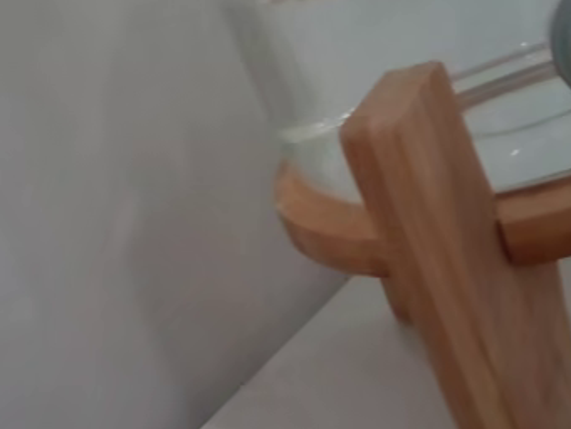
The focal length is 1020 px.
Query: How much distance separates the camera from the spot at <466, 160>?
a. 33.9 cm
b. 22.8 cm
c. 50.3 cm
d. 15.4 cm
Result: b
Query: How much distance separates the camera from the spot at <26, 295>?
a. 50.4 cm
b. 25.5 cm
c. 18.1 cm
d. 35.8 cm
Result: d
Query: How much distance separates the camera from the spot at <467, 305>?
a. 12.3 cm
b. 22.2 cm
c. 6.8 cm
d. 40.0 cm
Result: b
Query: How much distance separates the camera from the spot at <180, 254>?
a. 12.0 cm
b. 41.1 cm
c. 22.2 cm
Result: b
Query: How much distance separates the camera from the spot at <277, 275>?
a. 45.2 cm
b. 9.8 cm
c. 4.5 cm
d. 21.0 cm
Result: a
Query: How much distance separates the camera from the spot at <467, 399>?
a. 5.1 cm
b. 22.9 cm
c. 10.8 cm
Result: b
